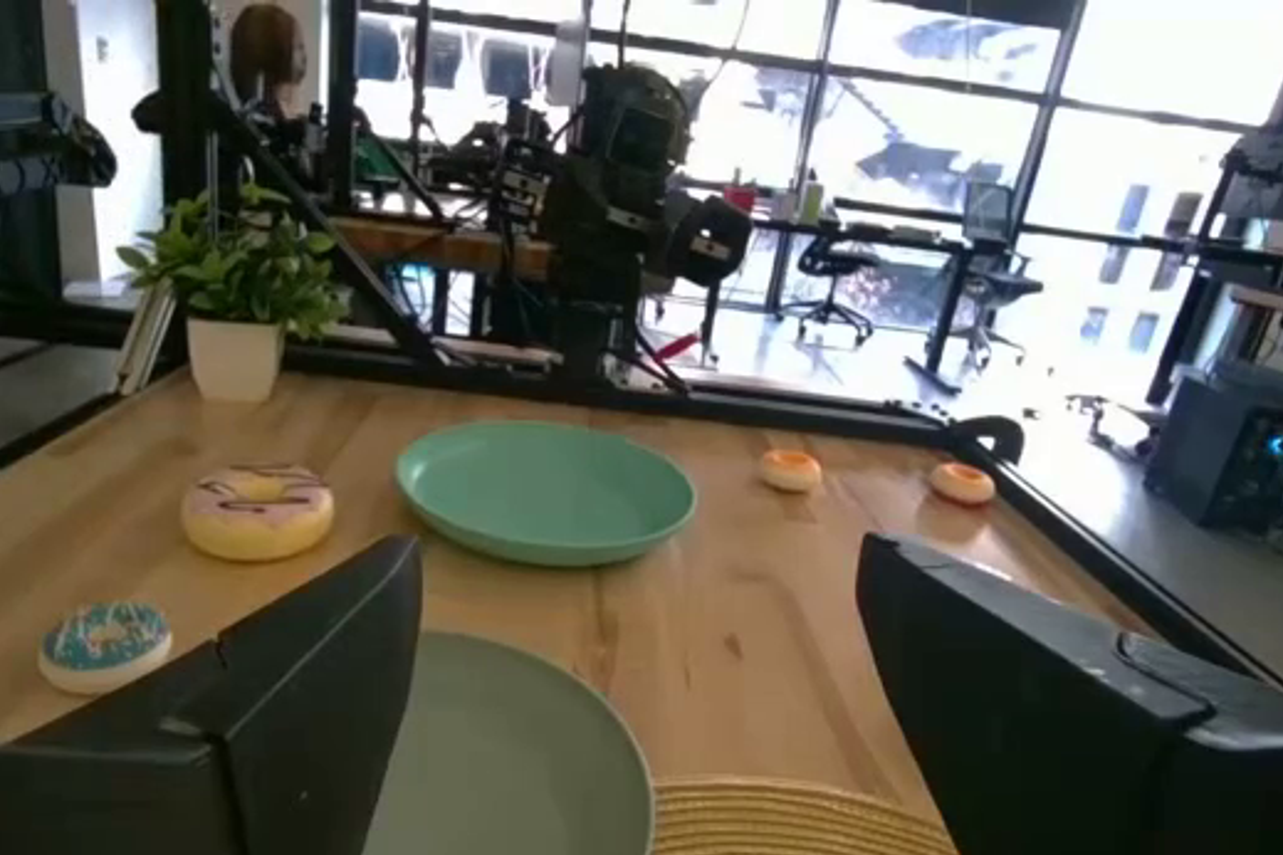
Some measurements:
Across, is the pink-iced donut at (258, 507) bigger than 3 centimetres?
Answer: Yes
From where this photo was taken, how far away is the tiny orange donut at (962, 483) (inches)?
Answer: Maybe 25.5 inches.
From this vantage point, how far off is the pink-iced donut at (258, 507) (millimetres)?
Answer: 437 millimetres from the camera.
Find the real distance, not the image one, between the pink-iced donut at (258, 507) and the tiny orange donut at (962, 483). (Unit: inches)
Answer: Around 20.7 inches, point to point.
